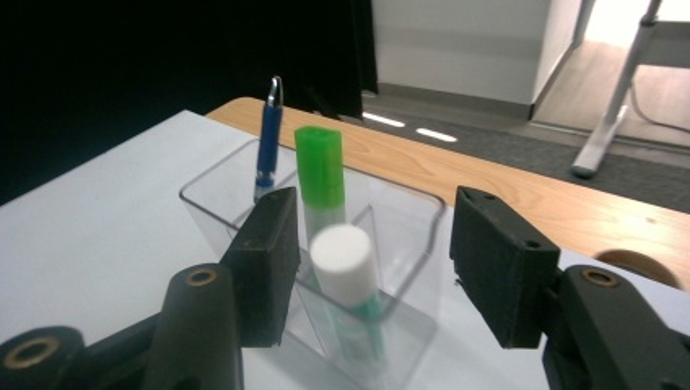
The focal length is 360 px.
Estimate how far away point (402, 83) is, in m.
1.75
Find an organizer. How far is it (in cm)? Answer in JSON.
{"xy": [371, 345], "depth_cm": 14.2}
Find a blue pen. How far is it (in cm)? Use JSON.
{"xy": [267, 161], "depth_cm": 20.9}
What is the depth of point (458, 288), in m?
0.23
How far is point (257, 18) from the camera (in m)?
1.31
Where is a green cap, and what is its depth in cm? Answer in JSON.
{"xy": [319, 142], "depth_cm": 17.2}
